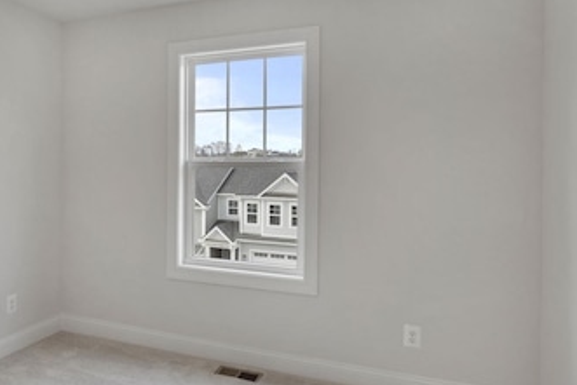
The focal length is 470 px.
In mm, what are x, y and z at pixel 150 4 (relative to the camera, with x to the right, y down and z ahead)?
(-981, -1334, 3181)

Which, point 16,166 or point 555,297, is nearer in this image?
point 555,297

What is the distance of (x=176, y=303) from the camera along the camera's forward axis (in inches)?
131

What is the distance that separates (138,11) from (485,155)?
2.45 metres

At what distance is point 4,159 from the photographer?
9.68ft

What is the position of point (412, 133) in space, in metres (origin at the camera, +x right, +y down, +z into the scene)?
(0.67, -0.35, 2.91)

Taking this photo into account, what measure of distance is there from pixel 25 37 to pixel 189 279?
2103 millimetres

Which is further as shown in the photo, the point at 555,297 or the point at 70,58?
the point at 70,58

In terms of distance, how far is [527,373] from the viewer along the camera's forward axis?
2833 millimetres

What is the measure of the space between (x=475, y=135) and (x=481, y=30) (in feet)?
1.85

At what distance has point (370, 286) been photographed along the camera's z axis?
301cm

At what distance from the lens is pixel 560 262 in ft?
8.20

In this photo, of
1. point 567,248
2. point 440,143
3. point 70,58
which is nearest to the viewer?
point 567,248

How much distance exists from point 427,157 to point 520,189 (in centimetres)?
47

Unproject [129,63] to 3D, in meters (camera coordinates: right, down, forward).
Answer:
(-1.19, -0.96, 3.33)

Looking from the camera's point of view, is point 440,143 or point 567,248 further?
point 440,143

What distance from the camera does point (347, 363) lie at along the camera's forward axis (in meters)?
3.06

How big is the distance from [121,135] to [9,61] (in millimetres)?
924

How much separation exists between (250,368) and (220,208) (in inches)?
42.8

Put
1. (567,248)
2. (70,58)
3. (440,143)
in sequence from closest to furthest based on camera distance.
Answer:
1. (567,248)
2. (440,143)
3. (70,58)

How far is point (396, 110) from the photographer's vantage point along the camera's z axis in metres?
2.93

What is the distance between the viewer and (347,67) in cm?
298

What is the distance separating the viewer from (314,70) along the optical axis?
3.02 metres
